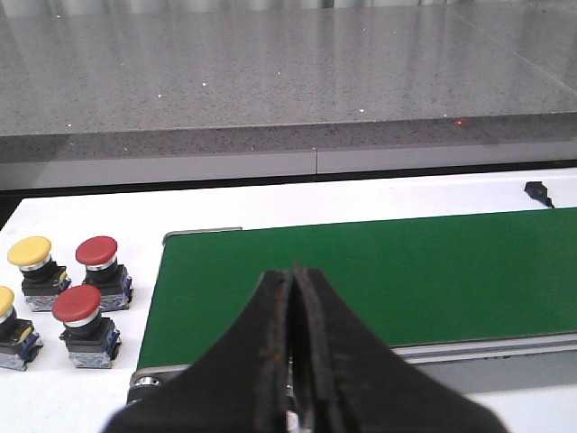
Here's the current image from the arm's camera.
In the real scene, the point at (39,198) and the point at (244,114) are separated by 31.3cm, point to point.
For the point at (32,414) versus the point at (208,16), the deeper object is the point at (208,16).
The depth of the point at (433,290) is 37.8cm.
Seen from the camera, of the point at (537,357) and the point at (39,198) the further one is the point at (39,198).
From the lens, the point at (363,230) is about 44.4cm away.
From the lens, the point at (244,114) is about 61.0cm away.
The point at (537,357) lies at a distance from the point at (208,16) of about 96.4cm.
